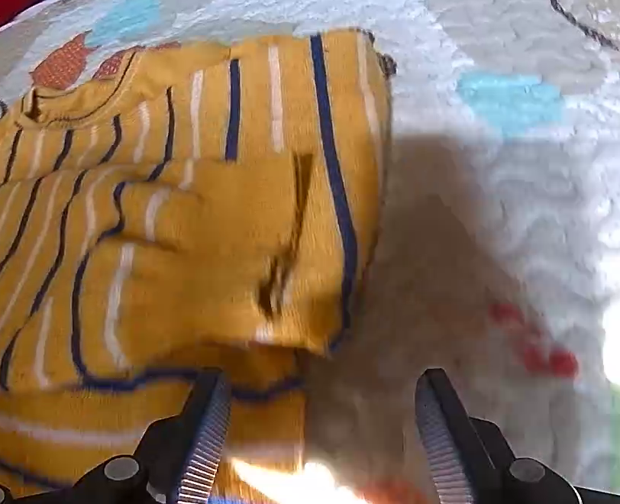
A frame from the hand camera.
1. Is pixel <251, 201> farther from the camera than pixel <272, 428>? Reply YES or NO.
YES
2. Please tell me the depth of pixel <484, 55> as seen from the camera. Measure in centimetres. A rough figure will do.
Roughly 23cm.
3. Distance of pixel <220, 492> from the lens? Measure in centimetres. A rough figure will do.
About 13cm.
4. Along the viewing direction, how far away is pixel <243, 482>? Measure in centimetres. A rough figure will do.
Roughly 13cm from the viewpoint.
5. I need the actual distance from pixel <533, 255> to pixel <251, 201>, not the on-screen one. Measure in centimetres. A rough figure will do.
Straight line: 11cm.
